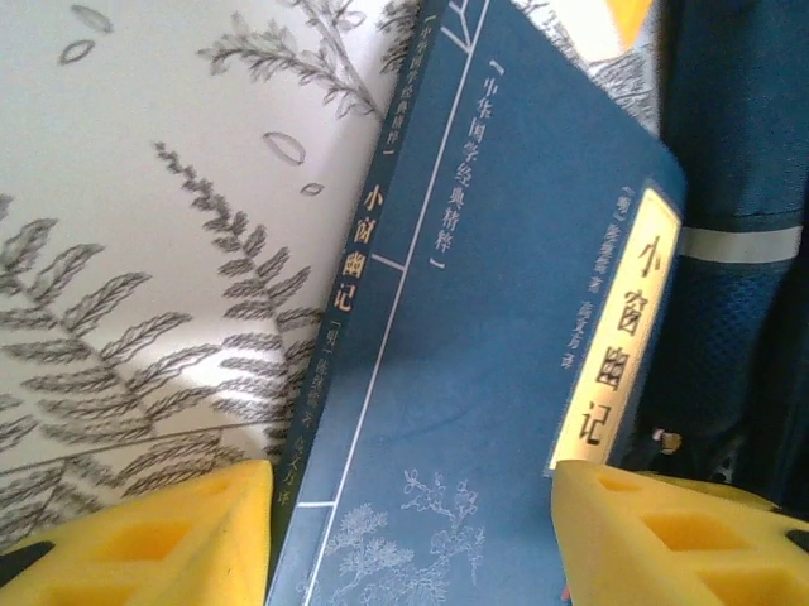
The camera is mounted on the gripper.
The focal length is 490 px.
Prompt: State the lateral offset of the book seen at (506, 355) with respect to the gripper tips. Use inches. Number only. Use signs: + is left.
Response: -0.9

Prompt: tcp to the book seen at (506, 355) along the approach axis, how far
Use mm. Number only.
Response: 39

